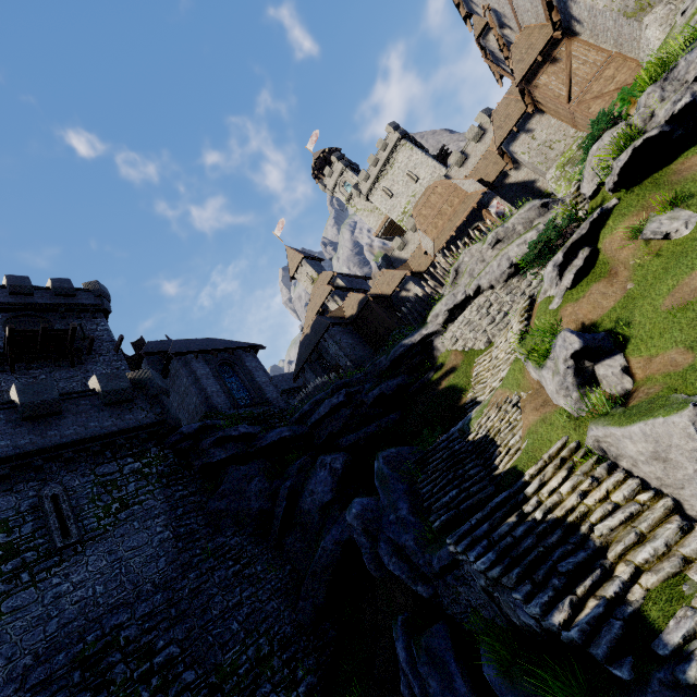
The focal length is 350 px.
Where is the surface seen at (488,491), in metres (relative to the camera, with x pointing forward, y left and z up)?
(10.13, -4.07, -4.16)

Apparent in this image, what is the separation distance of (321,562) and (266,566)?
264cm

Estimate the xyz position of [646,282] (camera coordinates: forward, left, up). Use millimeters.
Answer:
(9305, -7953, 1759)

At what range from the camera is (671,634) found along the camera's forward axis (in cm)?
473

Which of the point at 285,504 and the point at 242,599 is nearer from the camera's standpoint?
the point at 242,599

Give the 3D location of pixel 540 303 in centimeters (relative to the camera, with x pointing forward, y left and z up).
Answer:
(1295, -714, 168)

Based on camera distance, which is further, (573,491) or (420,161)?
(420,161)

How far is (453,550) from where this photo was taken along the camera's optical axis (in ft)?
27.2

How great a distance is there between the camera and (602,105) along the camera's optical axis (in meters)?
19.9

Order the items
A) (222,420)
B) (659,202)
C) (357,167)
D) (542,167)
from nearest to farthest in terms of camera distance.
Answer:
(659,202)
(222,420)
(542,167)
(357,167)

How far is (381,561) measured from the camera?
41.2ft

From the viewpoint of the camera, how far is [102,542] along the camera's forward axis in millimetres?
13695

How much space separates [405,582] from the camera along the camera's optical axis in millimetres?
11359

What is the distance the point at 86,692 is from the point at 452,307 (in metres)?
21.5

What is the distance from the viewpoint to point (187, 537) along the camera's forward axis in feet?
50.1

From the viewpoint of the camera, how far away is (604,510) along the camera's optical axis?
6.84m

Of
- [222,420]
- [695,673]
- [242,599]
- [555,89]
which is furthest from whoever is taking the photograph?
[555,89]

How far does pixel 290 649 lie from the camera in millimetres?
13477

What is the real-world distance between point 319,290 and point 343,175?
33.4 m

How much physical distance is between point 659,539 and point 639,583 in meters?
0.79

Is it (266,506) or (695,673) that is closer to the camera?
(695,673)

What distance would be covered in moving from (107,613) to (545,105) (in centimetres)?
3494

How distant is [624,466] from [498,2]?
29873 mm
